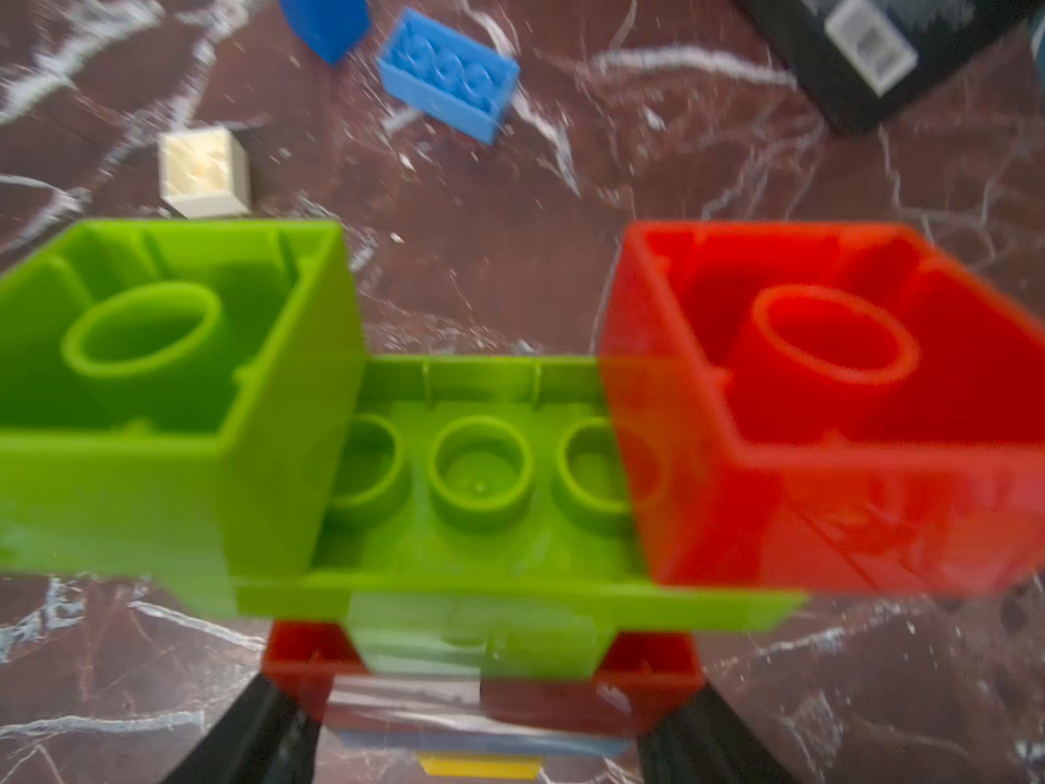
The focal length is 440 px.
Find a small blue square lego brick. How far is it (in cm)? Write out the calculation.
Pixel: (445, 74)
Edge pixels: (385, 43), (506, 105)
Apparent size = sqrt((506 - 385)^2 + (105 - 43)^2) = 136 px
Actual size: about 6.8 cm
Distance = focal length * actual size / apparent size = 440 * 6.8 / 136 = 22.0 cm
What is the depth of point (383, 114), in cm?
24.2
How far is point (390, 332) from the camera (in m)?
0.228
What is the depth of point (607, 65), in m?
0.247
